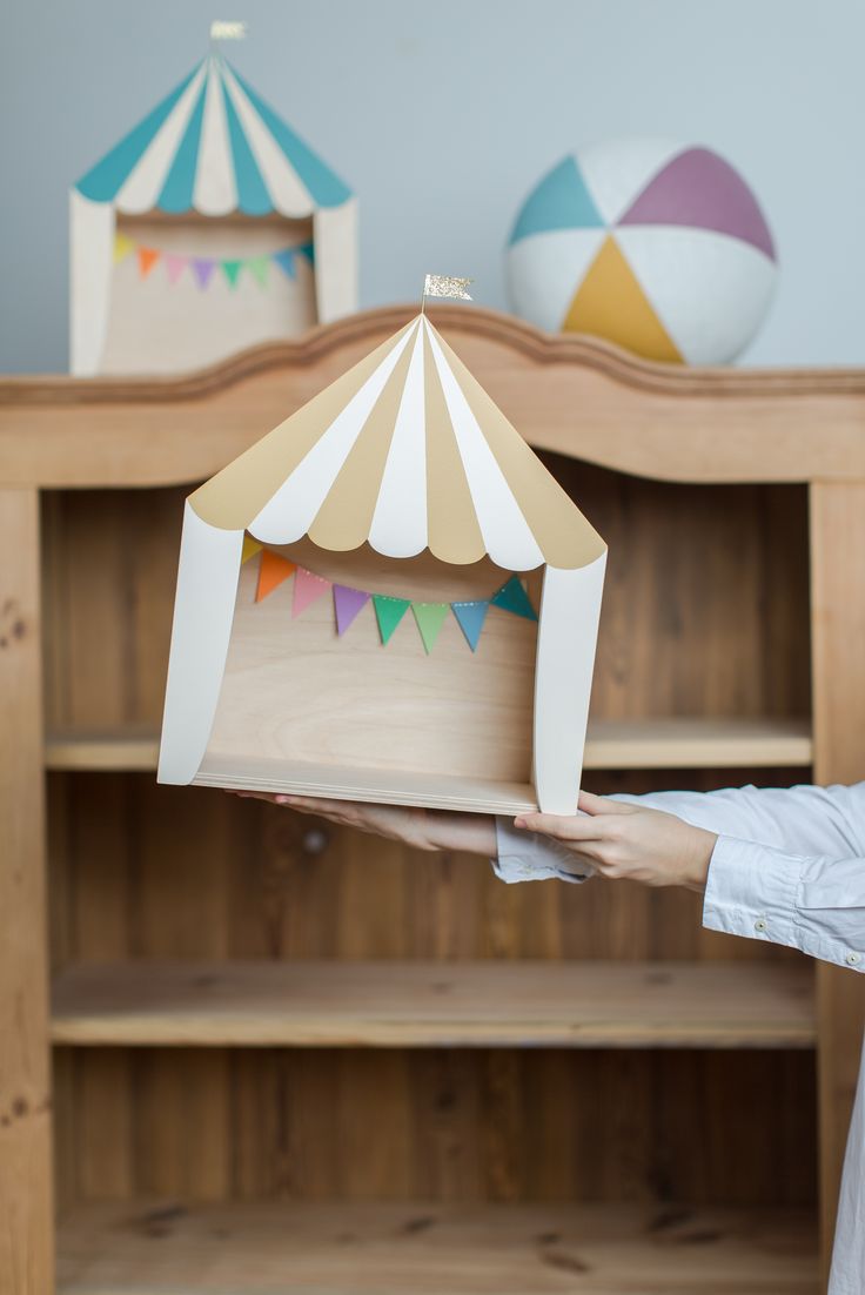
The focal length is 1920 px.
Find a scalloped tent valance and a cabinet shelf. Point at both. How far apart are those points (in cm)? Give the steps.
Scalloped tent valance: pixel (403, 471), depth ≈ 161.8 cm
Cabinet shelf: pixel (599, 745), depth ≈ 207.2 cm
Offset across the image ≈ 32.7 cm
Depth offset = 207.2 - 161.8 = 45.4 cm
Distance = sqrt(offset across the image^2 + depth offset^2) = sqrt(32.7^2 + 45.4^2) = 56.0 cm
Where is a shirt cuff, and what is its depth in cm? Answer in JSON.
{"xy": [752, 891], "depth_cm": 168.1}
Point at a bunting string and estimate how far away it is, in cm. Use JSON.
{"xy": [383, 602], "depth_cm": 180.3}
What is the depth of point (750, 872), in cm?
168.1
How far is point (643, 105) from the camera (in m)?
2.376
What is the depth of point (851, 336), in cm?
238.0
